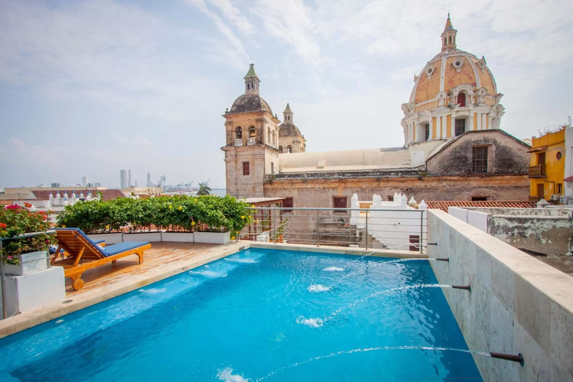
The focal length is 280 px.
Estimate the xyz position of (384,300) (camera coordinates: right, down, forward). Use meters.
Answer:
(1.53, 1.71, 4.40)

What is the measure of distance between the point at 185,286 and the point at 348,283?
2885 mm

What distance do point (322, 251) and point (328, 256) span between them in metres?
0.30

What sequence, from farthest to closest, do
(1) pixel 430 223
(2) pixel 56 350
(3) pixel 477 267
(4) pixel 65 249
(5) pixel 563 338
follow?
(1) pixel 430 223, (4) pixel 65 249, (2) pixel 56 350, (3) pixel 477 267, (5) pixel 563 338

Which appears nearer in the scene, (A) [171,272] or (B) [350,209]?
(A) [171,272]

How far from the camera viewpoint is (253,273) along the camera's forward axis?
18.5 ft

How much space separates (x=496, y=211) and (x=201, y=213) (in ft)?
23.3

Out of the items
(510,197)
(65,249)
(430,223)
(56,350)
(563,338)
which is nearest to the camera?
(563,338)

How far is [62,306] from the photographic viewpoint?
3737 mm

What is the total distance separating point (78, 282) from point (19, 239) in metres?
1.19

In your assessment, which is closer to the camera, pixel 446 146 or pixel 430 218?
pixel 430 218

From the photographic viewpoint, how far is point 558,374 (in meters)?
1.35

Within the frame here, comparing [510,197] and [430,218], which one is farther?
[510,197]

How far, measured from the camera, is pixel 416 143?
80.0 feet

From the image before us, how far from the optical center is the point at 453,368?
9.35ft

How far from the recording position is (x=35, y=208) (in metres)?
13.4

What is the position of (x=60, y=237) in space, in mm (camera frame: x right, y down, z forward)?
(-3617, 746, 4500)

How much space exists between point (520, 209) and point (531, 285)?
669cm

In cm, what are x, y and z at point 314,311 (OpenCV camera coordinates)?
(40, 174, 407)

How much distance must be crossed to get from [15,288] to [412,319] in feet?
16.8

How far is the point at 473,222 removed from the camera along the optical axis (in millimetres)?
6047

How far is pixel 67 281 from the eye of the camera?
4742 mm

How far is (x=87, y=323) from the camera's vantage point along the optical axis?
12.1 feet
